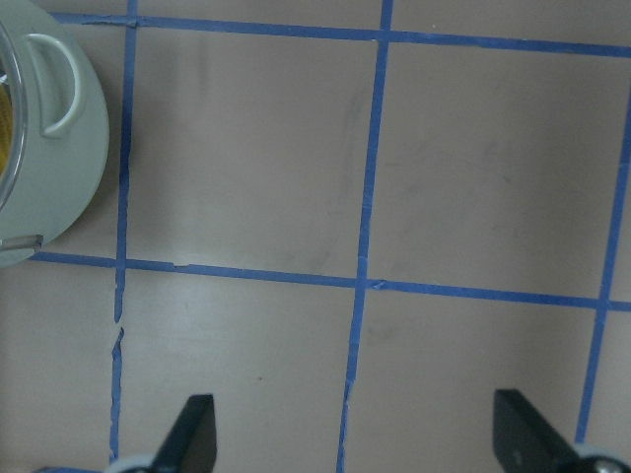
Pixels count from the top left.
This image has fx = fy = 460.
Where do I need to move, side to side and up and down, to be pointing at the lid at (12, 91) in centimeters?
23.5 to the left, 14.6 up
Does the TCP fall short of the lid at (12, 91) after 8 centimetres along its heading?
Yes.
